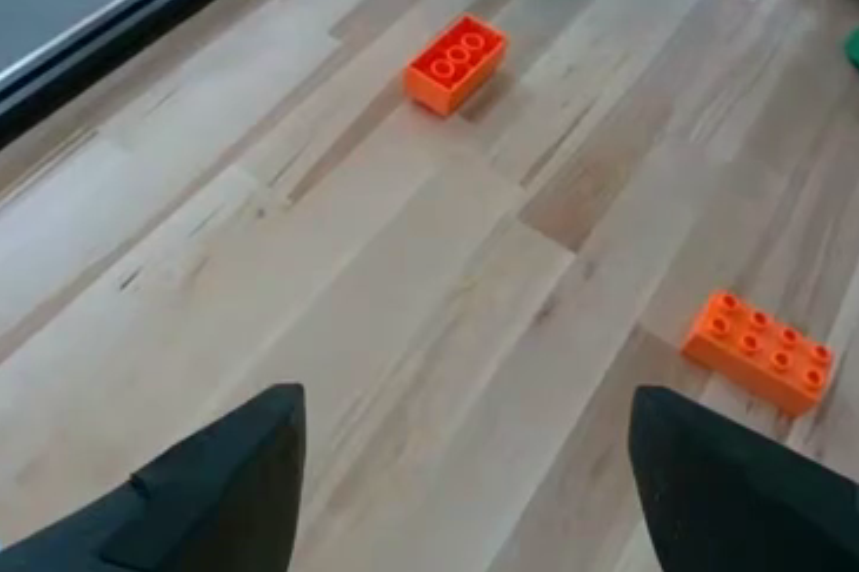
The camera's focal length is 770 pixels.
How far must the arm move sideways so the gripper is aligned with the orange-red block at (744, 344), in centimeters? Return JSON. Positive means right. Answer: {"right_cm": 14.6}
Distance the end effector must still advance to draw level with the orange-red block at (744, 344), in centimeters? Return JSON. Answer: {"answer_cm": 23.4}
